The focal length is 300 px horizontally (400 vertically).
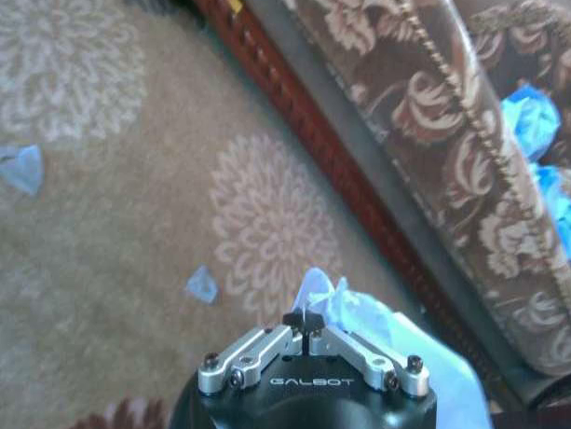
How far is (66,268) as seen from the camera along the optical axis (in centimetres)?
41.5

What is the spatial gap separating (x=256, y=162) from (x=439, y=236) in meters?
0.485

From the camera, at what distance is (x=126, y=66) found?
0.593 m

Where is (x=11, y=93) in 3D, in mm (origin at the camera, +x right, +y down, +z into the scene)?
(-392, -129, 436)

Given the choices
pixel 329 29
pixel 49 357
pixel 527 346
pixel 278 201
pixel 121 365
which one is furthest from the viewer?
pixel 527 346

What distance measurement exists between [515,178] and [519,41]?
62.5cm

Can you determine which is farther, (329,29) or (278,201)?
(278,201)

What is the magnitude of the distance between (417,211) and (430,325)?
47.1cm

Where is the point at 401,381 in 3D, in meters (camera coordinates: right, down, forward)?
(0.050, 0.053, 0.128)

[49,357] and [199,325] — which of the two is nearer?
[49,357]

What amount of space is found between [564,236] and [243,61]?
1040mm

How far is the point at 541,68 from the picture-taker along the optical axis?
109.4 centimetres

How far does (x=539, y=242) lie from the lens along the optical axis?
745 mm

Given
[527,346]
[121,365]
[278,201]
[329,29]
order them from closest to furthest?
[121,365]
[329,29]
[278,201]
[527,346]

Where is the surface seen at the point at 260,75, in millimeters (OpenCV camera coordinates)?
(-60, -249, 726)

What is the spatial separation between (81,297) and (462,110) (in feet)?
2.356

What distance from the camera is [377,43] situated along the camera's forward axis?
0.575 meters

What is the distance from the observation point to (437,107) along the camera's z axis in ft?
2.024

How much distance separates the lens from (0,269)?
14.39 inches

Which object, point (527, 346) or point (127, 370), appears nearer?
point (127, 370)

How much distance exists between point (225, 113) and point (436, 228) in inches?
22.24

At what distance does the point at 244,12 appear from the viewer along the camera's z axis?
668mm

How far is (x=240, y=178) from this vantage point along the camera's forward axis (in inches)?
28.18
